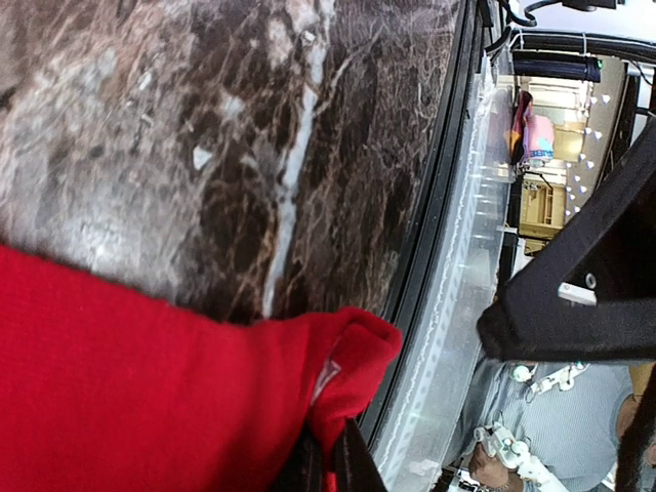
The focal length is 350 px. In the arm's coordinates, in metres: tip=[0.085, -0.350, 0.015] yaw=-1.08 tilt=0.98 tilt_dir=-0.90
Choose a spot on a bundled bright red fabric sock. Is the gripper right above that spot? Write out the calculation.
Bundled bright red fabric sock: at (130, 394)
Where the gripper would land: (303, 420)
Offset right in the picture ≈ -0.048 m
Offset up in the picture ≈ 0.042 m
Picture right, in the arm's axes = (cos(yaw), sin(yaw)) = (cos(-1.08), sin(-1.08)) = (0.471, -0.882)
Picture up, in the arm's axes = (-sin(yaw), cos(yaw)) = (0.882, 0.471)
Move = offset right × picture right + offset up × picture up = -0.048 × (0.471, -0.882) + 0.042 × (0.882, 0.471) = (0.014, 0.062) m
Goal = tip + move = (0.085, -0.350) + (0.014, 0.062) = (0.099, -0.288) m
Length of the move = √(0.014² + 0.062²) = 0.064 m
Lined up (within 0.02 m)? 0.064 ≥ 0.02, so no
